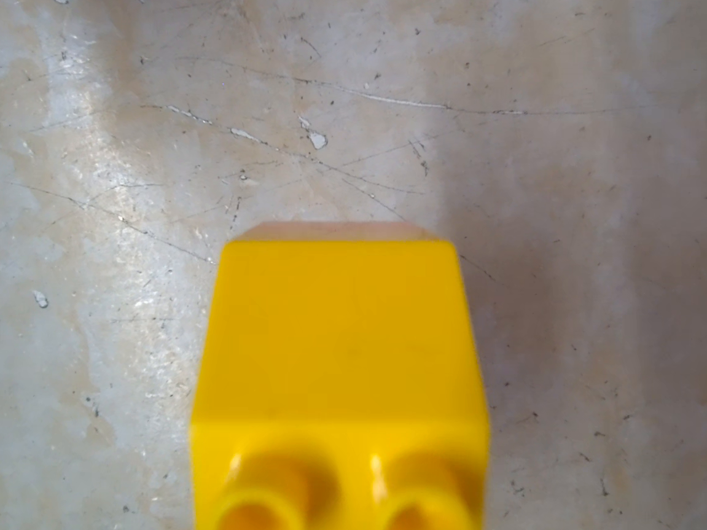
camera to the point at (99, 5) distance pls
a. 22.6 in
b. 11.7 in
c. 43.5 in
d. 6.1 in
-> d. 6.1 in
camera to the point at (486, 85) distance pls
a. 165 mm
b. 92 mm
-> a. 165 mm
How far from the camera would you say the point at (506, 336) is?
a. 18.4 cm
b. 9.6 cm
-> a. 18.4 cm
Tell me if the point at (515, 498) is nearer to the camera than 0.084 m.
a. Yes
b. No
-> b. No
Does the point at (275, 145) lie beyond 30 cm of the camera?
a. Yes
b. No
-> b. No
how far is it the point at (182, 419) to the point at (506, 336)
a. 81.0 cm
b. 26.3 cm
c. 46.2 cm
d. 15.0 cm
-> d. 15.0 cm
